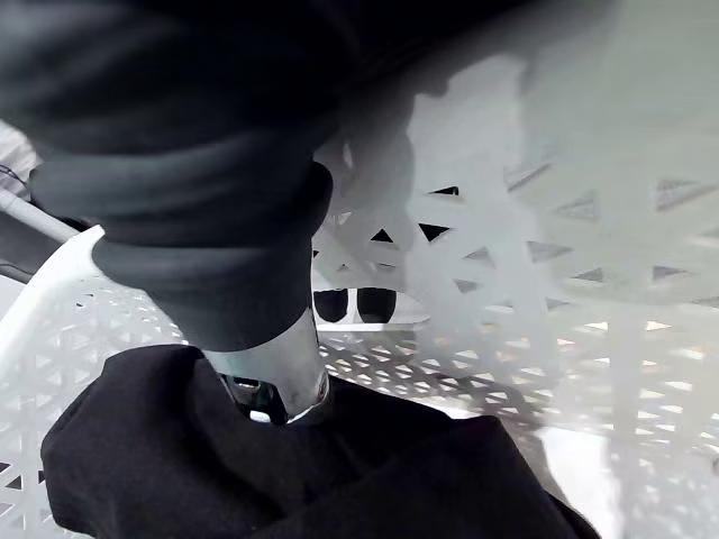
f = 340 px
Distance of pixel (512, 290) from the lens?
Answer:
approx. 89 mm
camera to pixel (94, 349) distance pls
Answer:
approx. 176 mm
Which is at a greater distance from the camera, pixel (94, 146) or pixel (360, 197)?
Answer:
pixel (360, 197)
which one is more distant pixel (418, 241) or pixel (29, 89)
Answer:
pixel (418, 241)
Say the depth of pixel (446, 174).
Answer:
approx. 73 mm
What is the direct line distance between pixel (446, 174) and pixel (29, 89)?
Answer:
approx. 68 mm
